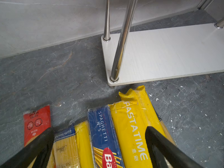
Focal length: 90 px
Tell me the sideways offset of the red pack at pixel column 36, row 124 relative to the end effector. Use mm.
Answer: 184 mm left
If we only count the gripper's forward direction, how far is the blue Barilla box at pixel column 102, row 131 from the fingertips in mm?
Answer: 101 mm
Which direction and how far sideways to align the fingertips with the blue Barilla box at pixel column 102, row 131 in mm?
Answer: 8 mm right
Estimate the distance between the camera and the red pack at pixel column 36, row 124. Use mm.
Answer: 277 mm
